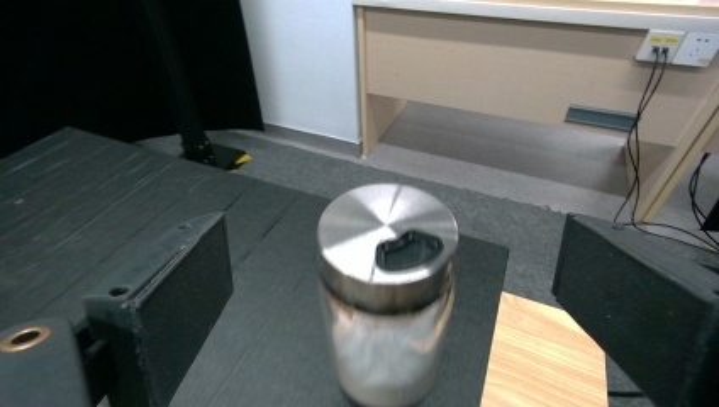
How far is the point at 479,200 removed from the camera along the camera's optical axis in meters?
1.616

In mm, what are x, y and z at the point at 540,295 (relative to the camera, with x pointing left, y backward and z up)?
(-611, -1237, -311)

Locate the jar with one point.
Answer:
(387,287)

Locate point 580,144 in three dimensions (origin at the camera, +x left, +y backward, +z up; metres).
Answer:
(-1.192, -1.969, 0.315)

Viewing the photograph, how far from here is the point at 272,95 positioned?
71.03 inches

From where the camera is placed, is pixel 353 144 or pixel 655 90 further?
pixel 353 144

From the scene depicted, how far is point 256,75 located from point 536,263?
147.1cm

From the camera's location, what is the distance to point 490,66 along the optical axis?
139.1 cm

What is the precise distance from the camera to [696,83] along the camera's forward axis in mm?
1249

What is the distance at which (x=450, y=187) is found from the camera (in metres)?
1.689

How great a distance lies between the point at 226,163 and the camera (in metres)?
1.764

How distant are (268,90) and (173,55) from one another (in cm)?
52.1

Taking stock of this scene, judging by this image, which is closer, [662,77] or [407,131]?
[662,77]

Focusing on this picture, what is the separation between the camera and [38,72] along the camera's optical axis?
1291mm

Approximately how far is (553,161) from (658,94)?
1.912ft

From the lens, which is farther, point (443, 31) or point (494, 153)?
point (494, 153)

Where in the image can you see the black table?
(83,185)

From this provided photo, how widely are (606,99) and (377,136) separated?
3.278 feet

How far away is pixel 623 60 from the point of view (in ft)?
4.122
